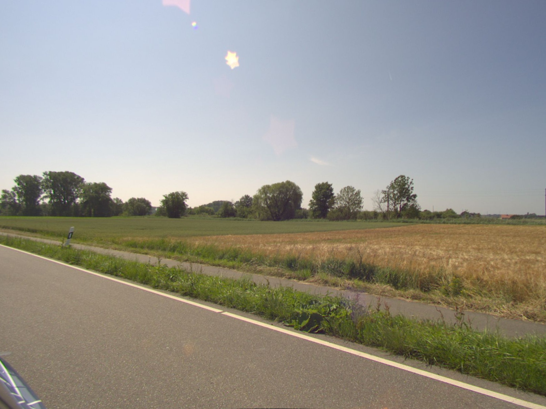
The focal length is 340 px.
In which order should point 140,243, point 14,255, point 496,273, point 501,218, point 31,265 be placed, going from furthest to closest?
point 501,218
point 140,243
point 14,255
point 31,265
point 496,273

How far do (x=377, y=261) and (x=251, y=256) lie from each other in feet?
15.2

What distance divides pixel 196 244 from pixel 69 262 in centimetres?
636

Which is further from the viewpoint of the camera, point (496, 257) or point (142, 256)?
point (142, 256)

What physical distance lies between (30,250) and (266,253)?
9.96 metres

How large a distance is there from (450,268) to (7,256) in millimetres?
14569

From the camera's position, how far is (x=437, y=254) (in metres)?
11.9

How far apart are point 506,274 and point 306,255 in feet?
18.5

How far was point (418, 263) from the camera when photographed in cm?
980

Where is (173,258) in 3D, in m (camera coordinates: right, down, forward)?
(-4.00, 2.13, 13.83)

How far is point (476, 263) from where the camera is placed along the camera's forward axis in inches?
373

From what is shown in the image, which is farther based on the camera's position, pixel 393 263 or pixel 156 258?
pixel 156 258

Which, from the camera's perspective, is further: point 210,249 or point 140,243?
point 140,243

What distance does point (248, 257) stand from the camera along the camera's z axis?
40.5ft

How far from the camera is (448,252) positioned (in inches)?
488

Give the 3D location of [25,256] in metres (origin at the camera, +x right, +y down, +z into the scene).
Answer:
(-8.86, 1.81, 12.28)

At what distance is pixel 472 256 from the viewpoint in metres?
11.4

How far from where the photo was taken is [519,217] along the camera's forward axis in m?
76.0

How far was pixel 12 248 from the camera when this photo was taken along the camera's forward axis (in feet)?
50.3

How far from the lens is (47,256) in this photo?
1245cm

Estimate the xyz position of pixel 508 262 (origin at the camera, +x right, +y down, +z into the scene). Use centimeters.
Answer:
(691, 166, 992)

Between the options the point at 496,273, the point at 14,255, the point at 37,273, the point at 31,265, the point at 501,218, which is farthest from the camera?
the point at 501,218

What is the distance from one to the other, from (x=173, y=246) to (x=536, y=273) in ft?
44.8
